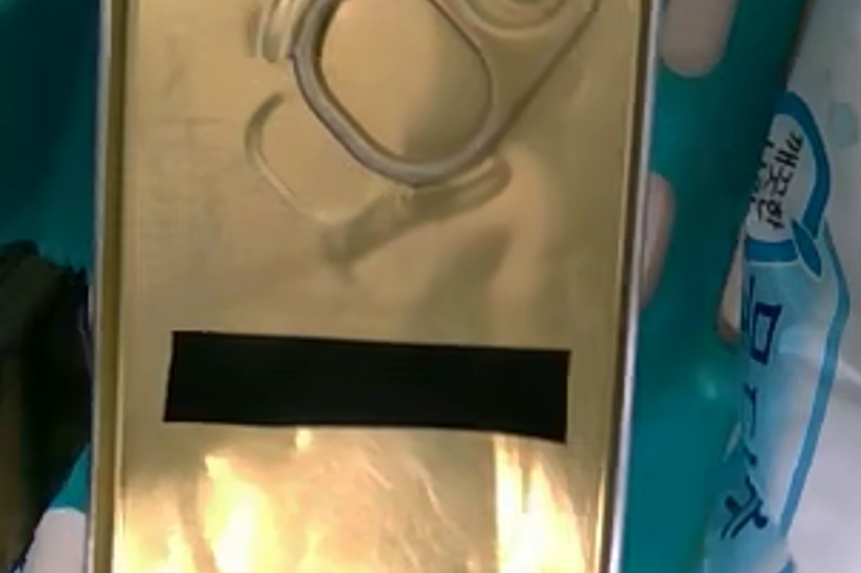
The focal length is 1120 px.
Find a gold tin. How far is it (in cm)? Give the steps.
Pixel: (380, 21)
Opposite edges: (97, 277), (635, 304)
Apparent size = √((635 − 97)² + (304 − 277)²) = 539 px
Physical size ≈ 5.7 cm
Depth = focal length × physical size ÷ apparent size = 1120 × 5.7 ÷ 539 = 11.8 cm
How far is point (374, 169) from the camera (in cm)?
11.6
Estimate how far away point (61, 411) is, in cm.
10.9
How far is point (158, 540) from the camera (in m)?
0.12
